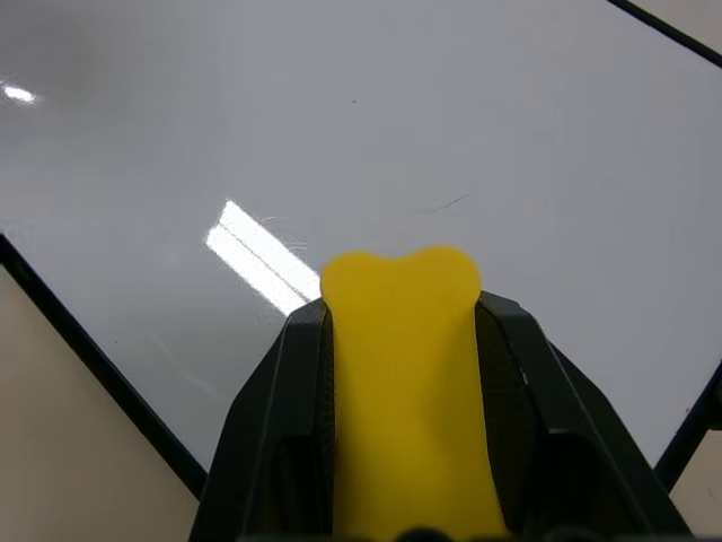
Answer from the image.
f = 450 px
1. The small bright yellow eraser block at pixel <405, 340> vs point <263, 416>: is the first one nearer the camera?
No
